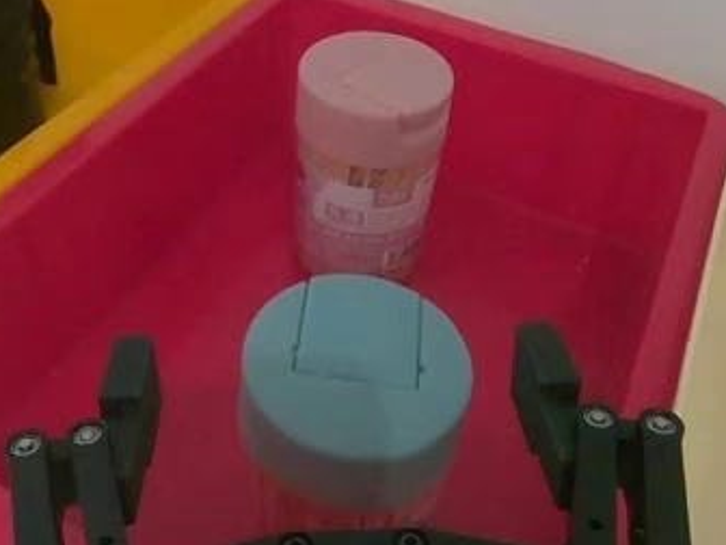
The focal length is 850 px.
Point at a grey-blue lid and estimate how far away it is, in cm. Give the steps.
Position in the image: (353, 364)
Edge pixels: (334, 507), (373, 276)
Size in the image = √((373 − 334)² + (507 − 276)²) = 234 px
Physical size ≈ 5.0 cm
Depth = focal length × physical size / size in the image = 850 × 5.0 / 234 = 18.2 cm
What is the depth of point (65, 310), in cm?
26.8
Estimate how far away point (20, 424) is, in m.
0.258
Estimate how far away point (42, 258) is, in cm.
24.8
